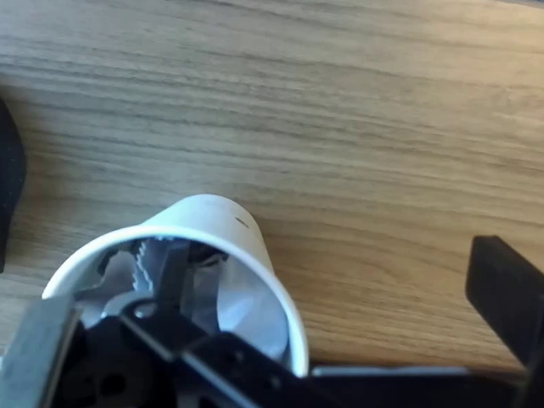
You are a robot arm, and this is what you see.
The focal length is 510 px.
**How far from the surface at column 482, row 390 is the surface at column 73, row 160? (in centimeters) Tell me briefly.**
Looks like 22.6 centimeters.

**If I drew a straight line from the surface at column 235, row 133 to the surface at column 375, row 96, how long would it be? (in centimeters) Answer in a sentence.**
I'd say 7.0 centimeters.

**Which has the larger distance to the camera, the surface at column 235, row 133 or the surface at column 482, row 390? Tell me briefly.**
Probably the surface at column 235, row 133.

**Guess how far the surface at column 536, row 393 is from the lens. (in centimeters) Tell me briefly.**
Somewhere near 8.2 centimeters.

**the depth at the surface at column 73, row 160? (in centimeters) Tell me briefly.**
26.1 centimeters.

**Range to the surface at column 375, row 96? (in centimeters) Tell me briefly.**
About 24.9 centimeters from the camera.

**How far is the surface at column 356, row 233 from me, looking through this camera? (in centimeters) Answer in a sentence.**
I'd say 26.3 centimeters.

